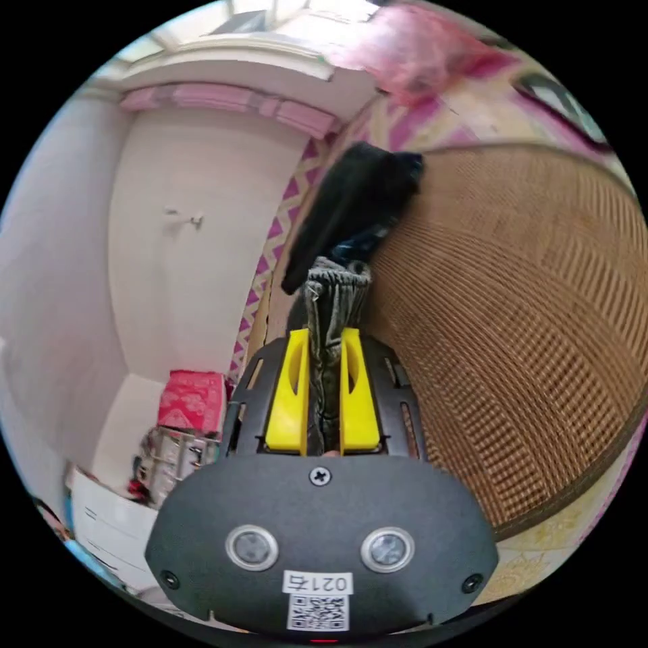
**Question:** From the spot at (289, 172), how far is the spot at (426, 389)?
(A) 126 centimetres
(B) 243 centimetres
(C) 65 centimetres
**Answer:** B

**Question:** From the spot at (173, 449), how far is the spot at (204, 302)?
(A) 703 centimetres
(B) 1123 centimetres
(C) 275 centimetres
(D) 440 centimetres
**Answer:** C

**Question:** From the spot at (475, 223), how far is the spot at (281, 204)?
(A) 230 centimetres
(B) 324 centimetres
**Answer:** A

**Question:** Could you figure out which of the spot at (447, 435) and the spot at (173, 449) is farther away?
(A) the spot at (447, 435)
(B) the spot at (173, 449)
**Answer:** B

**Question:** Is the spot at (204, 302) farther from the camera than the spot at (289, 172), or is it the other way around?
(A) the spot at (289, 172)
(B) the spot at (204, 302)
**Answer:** B

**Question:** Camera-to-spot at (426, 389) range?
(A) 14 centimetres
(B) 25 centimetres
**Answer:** B

